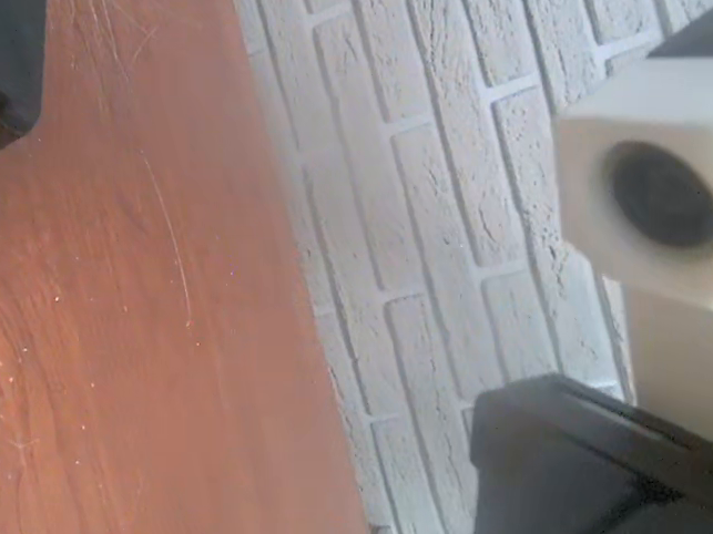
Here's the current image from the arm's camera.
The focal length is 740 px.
Q1. Camera distance of point [397, 19]?
[A] 152.5 cm
[B] 72.3 cm
[C] 321.4 cm
A1. B

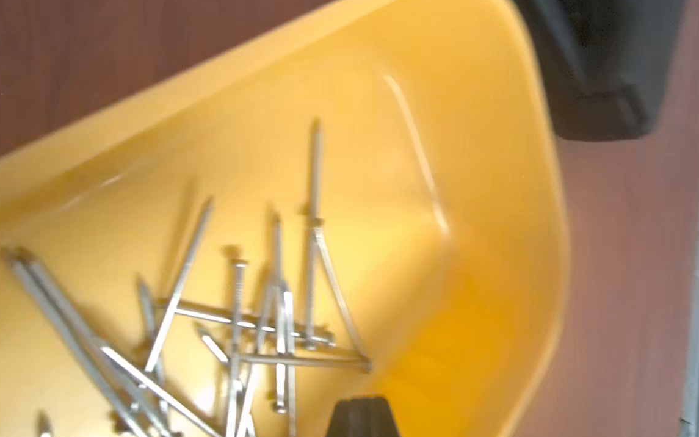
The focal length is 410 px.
Q2. Camera distance of point [0, 423]?
[A] 27.2 cm
[B] 12.8 cm
A2. B

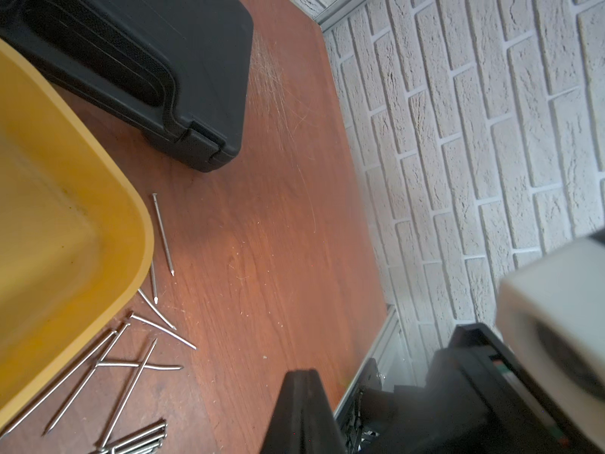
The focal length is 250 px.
Q3. Camera distance of point [225, 330]?
[A] 66.5 cm
[B] 27.6 cm
[C] 17.8 cm
[D] 42.9 cm
A3. B

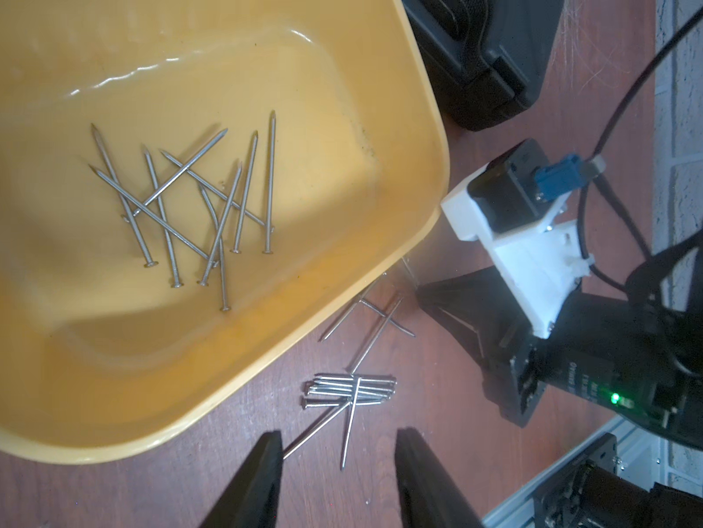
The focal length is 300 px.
Q4. Camera distance of point [513, 216]?
[A] 152.4 cm
[B] 70.1 cm
[C] 32.3 cm
[D] 14.8 cm
A4. D

